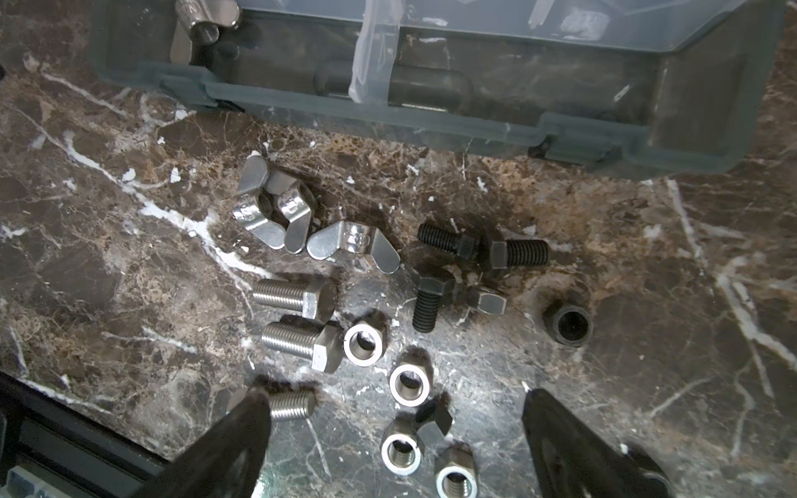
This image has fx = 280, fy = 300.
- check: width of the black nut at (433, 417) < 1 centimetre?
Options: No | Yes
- No
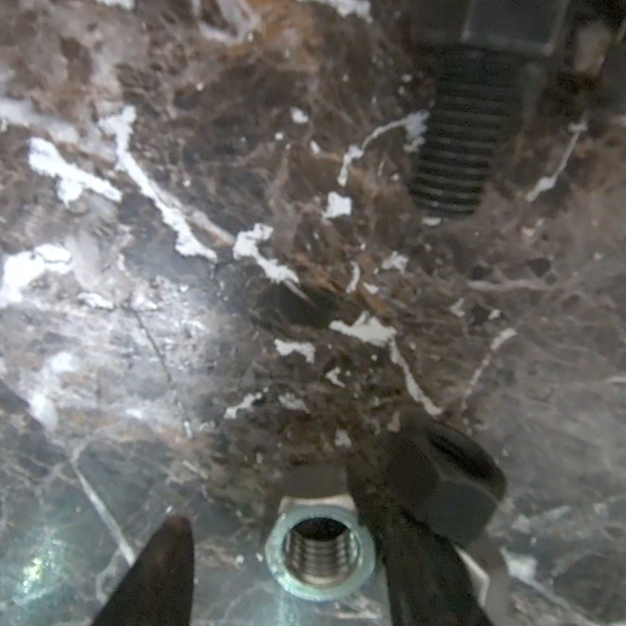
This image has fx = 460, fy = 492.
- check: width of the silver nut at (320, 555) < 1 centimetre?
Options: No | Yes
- No
